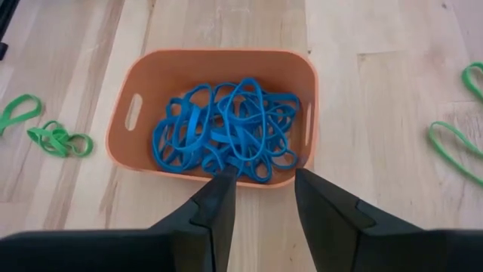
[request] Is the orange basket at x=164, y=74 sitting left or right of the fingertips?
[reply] left
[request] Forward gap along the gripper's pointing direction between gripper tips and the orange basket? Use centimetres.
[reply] 13
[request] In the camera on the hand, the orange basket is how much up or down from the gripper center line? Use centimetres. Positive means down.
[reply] -3
